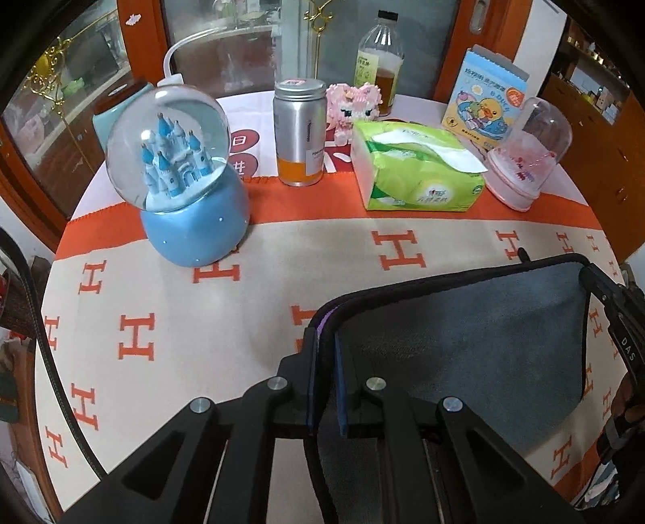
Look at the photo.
Please report the distance between the lens and pixel (342, 310). (Unit: inches) Format: JSON
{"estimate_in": 4.9}
Which one is more in the foreground, pixel (238, 402) or pixel (493, 223)? Format: JSON
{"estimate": "pixel (238, 402)"}
So how far is pixel (318, 441) from pixel (370, 464) (inches)? Format: JSON
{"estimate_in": 1.6}
What depth would a depth sensor at the camera report for pixel (318, 441) (inches)? Format: JSON
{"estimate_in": 5.4}
